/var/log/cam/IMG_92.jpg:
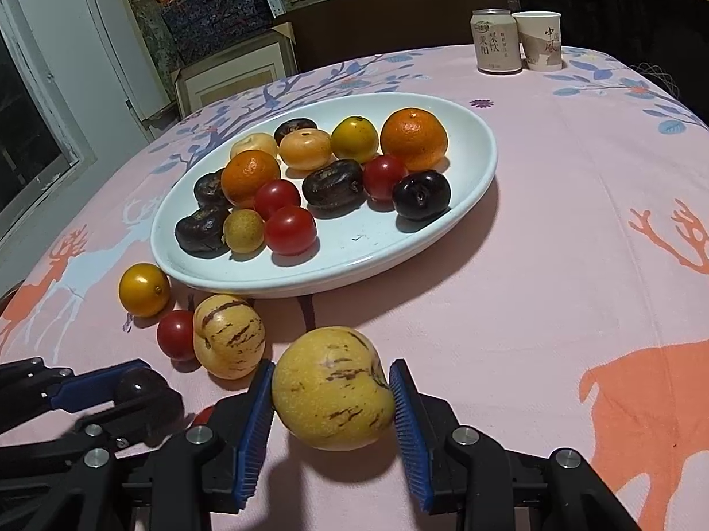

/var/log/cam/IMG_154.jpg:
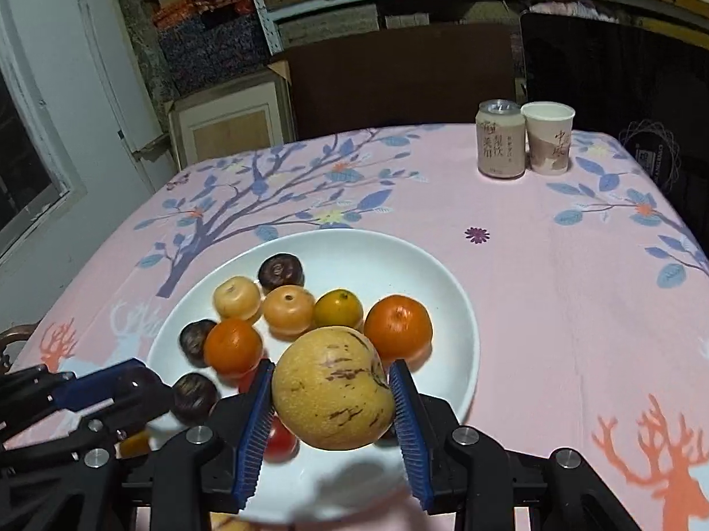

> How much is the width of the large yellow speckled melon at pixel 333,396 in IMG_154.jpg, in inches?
1.4 in.
